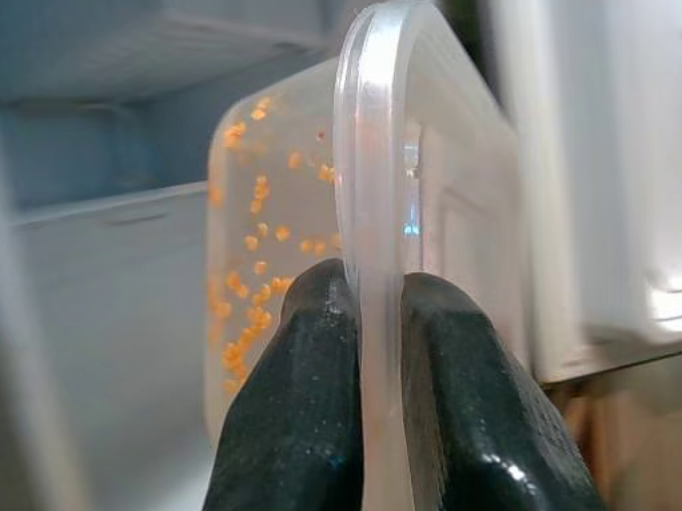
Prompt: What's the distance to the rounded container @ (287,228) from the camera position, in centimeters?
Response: About 14.5 centimeters from the camera.

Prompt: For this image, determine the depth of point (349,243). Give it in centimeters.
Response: Point (349,243) sits about 9.5 centimeters away.

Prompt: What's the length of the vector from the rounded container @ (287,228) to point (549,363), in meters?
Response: 0.328 meters or so.

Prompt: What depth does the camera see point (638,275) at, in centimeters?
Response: Point (638,275) sits about 35.8 centimeters away.

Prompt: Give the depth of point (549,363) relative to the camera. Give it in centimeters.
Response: 41.0 centimeters.

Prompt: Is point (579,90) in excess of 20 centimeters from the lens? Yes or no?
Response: yes

